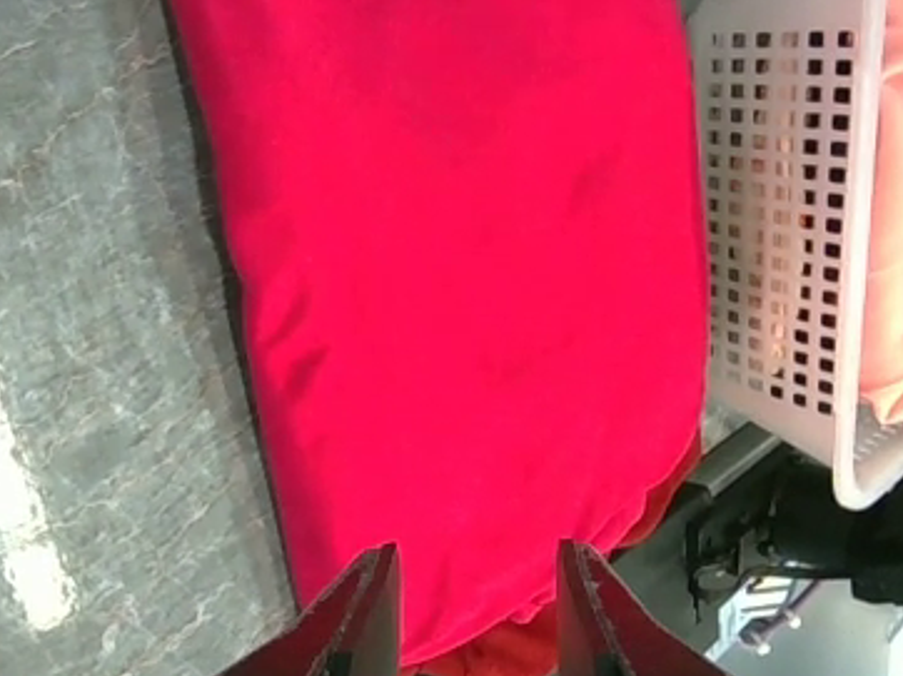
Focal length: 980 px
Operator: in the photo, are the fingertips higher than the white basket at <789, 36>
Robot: No.
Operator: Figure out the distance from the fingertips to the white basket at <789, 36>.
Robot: 33.7cm.
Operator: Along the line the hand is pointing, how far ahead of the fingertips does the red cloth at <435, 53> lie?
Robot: 20.4cm.
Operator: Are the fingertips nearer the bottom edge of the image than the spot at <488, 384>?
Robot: Yes.
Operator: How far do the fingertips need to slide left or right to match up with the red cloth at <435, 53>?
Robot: Left: 1.3cm.
